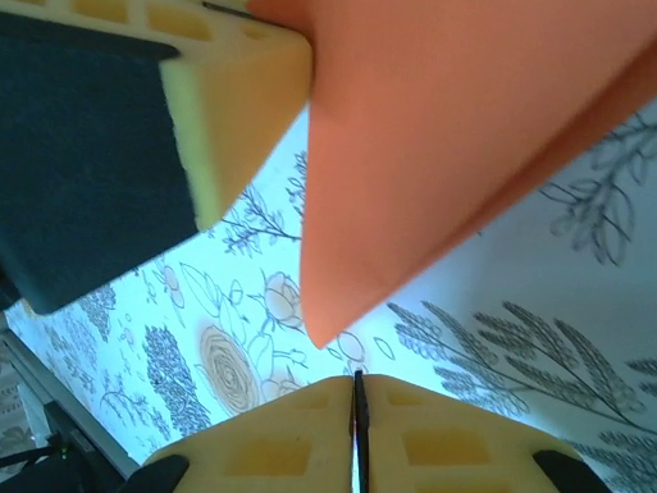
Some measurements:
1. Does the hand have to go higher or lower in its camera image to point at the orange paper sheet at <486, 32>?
Up
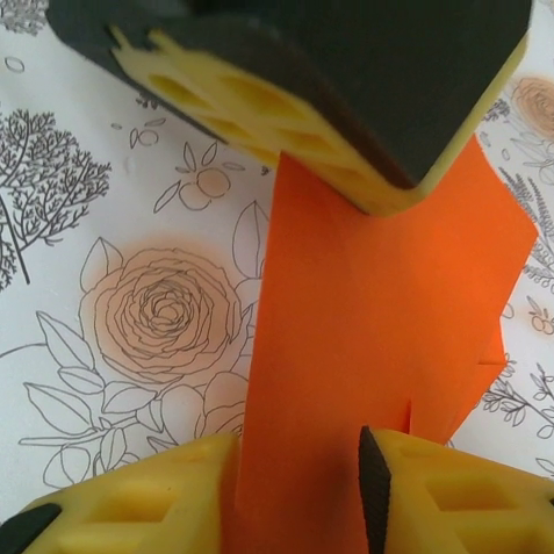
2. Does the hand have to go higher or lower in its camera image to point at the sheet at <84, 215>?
Up
